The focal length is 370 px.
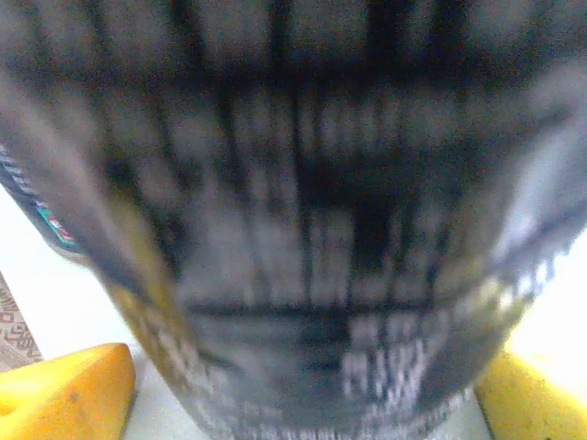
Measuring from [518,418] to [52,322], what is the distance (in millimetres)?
126

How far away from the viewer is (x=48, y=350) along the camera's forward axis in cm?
10.6

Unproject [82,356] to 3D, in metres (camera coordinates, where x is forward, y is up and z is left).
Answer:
(0.083, -0.031, 0.048)

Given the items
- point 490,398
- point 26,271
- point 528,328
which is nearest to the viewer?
point 490,398

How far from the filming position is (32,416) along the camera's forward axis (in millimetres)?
61

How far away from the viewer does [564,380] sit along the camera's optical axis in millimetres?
67

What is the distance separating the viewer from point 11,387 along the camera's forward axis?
7.2cm

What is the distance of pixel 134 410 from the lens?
9.3 centimetres

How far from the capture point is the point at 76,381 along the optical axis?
0.07m

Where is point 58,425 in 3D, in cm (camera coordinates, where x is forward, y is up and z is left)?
(6.6, -3.7, 4.3)

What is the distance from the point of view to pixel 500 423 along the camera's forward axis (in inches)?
3.14

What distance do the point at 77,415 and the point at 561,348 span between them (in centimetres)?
12.0

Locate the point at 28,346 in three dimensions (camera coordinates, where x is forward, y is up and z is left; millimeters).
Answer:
(415, -144, 301)

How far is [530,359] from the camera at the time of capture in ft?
0.24

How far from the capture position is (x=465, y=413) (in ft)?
0.30

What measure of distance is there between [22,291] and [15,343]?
14.61 inches

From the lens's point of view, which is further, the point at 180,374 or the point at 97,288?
the point at 97,288

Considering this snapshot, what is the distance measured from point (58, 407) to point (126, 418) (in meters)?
0.03

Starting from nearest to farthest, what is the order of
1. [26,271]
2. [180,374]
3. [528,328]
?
1. [180,374]
2. [528,328]
3. [26,271]

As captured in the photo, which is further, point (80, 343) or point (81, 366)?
point (80, 343)

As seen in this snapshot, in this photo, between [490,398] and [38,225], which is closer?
[490,398]

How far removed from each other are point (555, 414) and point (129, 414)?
9.3 cm
